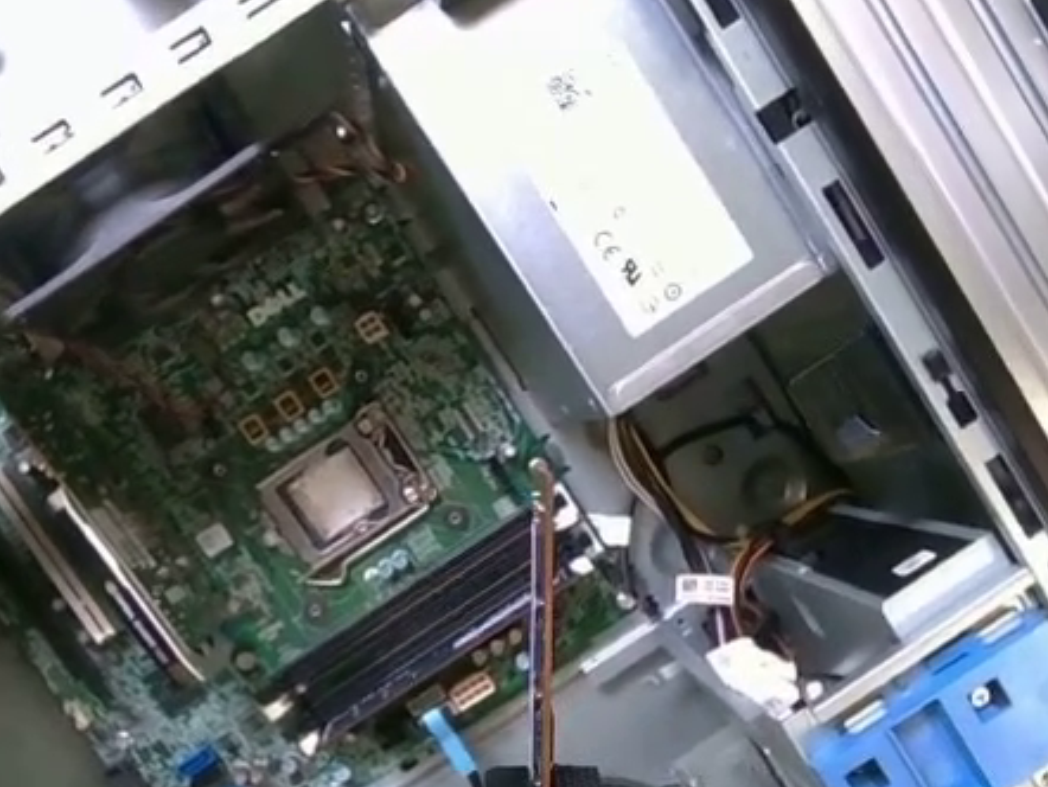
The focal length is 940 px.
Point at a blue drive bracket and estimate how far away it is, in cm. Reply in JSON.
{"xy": [999, 705], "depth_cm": 27.7}
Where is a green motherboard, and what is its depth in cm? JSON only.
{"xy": [197, 480], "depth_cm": 41.3}
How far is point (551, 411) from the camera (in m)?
0.395
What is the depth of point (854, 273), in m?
0.265
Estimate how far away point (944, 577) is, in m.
0.281
